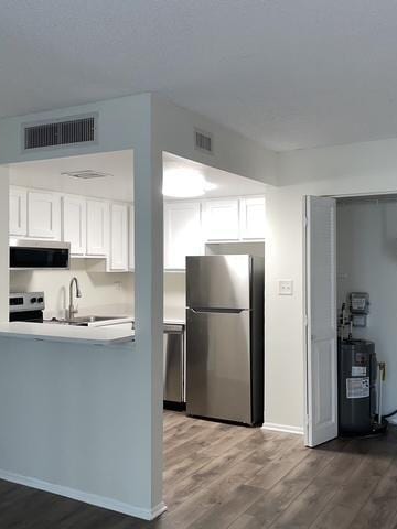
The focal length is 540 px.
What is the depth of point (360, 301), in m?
5.008
